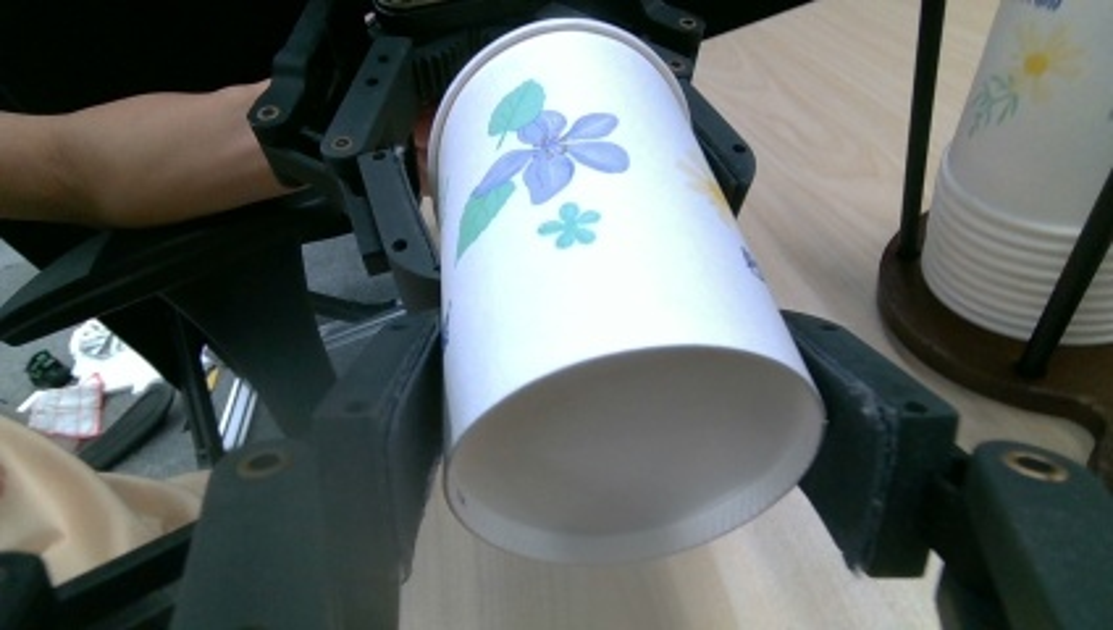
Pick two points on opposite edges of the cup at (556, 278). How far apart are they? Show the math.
True size ~ 9.1 cm
Edge pixels: (463, 72), (678, 548)
Size in pixels = sqrt((678 - 463)**2 + (548 - 72)**2) = 522 px
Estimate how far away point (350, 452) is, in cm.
6.2
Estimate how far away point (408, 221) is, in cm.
11.7
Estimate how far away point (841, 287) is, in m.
0.240
